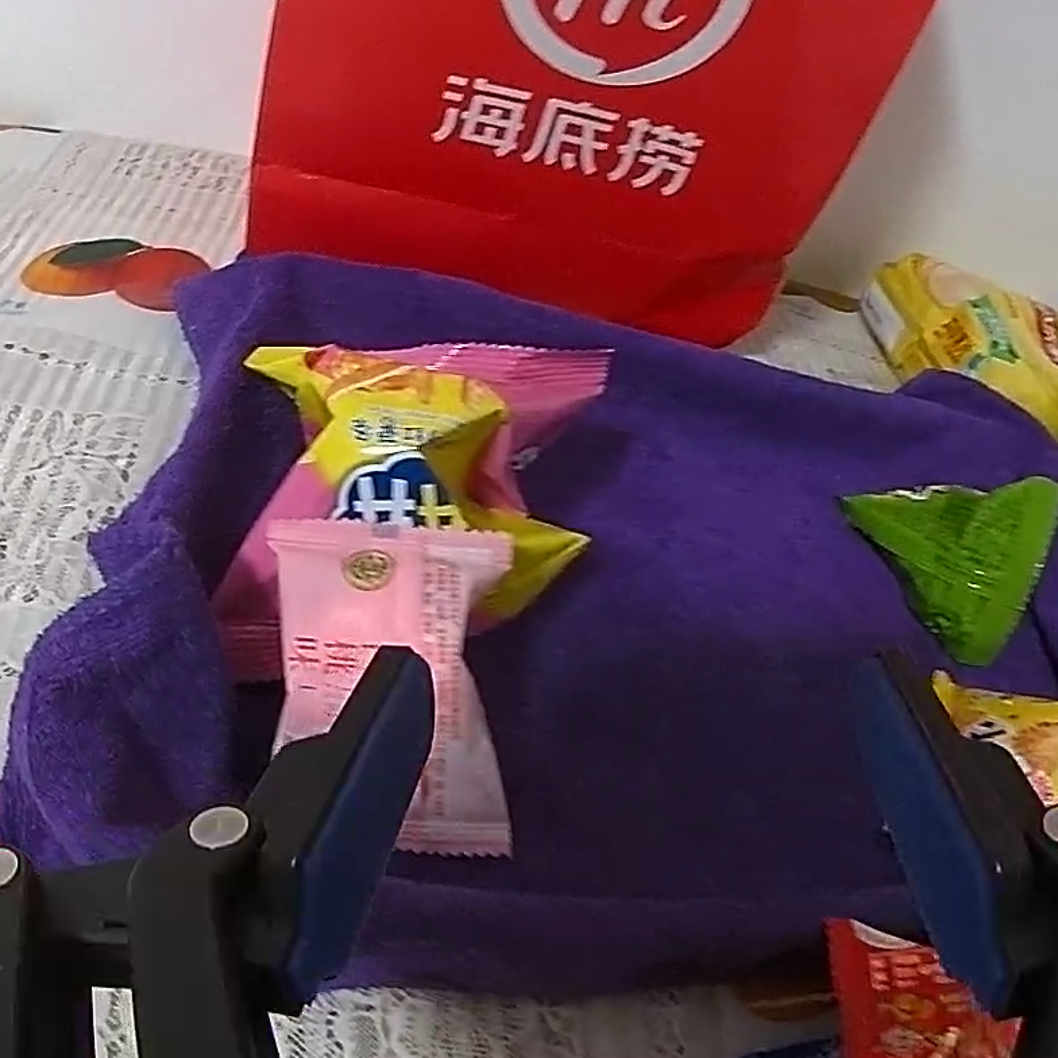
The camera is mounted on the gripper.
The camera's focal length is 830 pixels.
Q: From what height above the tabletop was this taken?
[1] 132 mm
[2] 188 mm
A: [2]
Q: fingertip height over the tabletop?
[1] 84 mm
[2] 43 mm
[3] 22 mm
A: [1]
